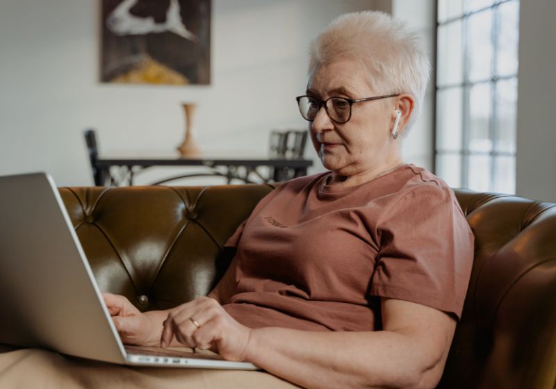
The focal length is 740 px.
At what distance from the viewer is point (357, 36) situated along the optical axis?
57.4 inches

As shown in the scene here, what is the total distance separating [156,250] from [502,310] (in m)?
0.84

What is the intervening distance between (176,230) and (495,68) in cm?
375

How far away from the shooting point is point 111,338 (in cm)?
92

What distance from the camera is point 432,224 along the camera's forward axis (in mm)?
1246

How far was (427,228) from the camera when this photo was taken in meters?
1.24

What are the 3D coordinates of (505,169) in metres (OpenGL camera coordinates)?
(1.49, 0.16, -4.81)

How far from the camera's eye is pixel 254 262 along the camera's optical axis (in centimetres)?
146

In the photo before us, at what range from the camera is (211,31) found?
687 centimetres

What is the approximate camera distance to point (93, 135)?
4.72 metres

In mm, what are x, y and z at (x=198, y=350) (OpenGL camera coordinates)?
(-139, -272, -1281)

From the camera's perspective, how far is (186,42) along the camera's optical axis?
686 centimetres

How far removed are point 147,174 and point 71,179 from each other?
0.70m

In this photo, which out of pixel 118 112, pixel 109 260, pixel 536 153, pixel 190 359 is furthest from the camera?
pixel 118 112

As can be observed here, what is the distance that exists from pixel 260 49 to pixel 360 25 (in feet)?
18.2

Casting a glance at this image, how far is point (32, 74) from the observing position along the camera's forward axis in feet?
21.8

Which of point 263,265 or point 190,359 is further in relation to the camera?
point 263,265

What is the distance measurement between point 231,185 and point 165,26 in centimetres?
532

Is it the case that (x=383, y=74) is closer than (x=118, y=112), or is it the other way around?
(x=383, y=74)

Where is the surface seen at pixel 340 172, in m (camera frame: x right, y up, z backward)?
(0.13, 0.04, -1.51)

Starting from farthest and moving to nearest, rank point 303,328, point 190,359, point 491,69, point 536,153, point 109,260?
point 491,69 > point 536,153 > point 109,260 > point 303,328 > point 190,359

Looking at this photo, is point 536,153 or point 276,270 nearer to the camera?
point 276,270

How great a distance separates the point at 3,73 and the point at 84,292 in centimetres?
622
